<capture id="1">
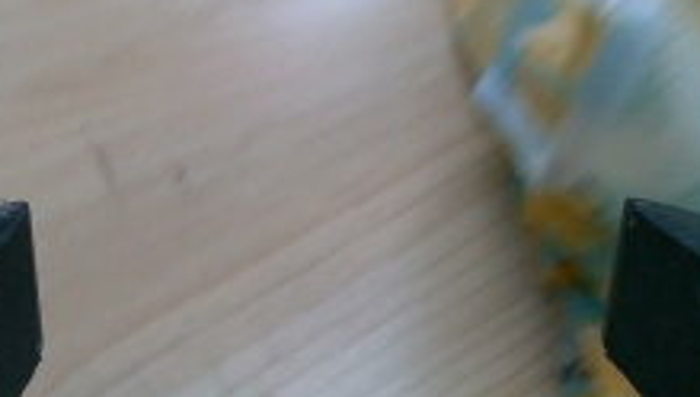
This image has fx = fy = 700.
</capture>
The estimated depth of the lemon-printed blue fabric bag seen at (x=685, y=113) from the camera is 16.1 centimeters.
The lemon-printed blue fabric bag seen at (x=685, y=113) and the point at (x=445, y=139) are 9.0 centimeters apart.
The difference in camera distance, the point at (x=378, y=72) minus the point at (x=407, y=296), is 5.3 centimeters.
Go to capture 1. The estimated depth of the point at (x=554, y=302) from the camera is 20.9 centimeters.
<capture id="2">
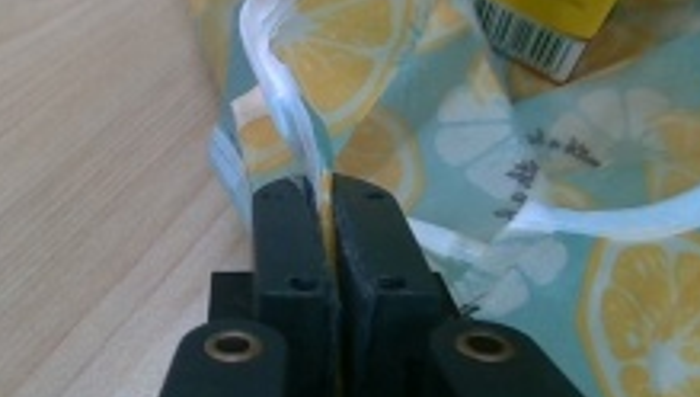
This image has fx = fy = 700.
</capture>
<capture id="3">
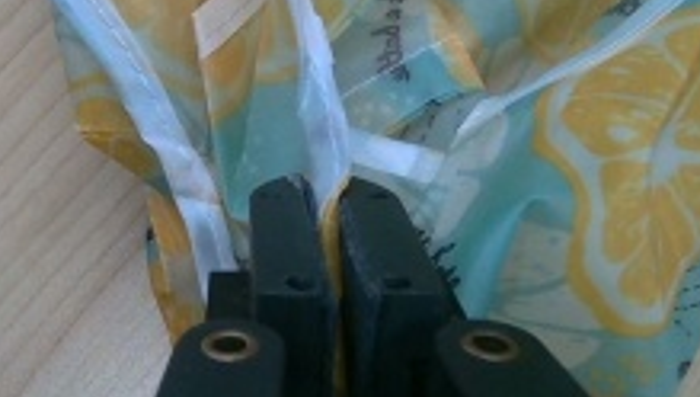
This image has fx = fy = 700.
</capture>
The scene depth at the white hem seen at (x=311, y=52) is 11.9 centimeters.
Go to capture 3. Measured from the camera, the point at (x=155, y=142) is 11.7 centimeters away.
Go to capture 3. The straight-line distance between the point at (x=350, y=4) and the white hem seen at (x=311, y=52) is 2.9 centimeters.
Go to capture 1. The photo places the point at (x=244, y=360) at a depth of 19.0 centimeters.
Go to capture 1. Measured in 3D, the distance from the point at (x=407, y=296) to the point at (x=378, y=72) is 9.1 centimeters.
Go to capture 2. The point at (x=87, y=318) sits 19.4 centimeters from the camera.
